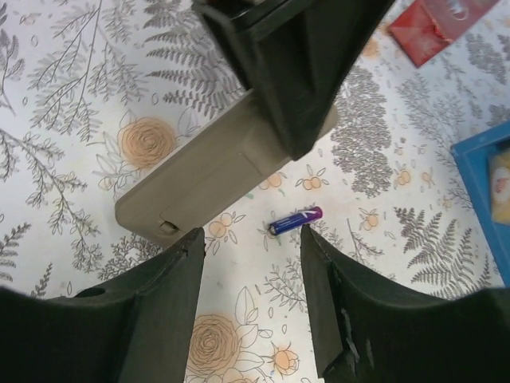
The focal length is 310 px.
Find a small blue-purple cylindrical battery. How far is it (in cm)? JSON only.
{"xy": [304, 217], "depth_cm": 23.9}
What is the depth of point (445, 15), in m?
0.30
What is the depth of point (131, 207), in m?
0.16
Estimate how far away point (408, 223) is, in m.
0.28
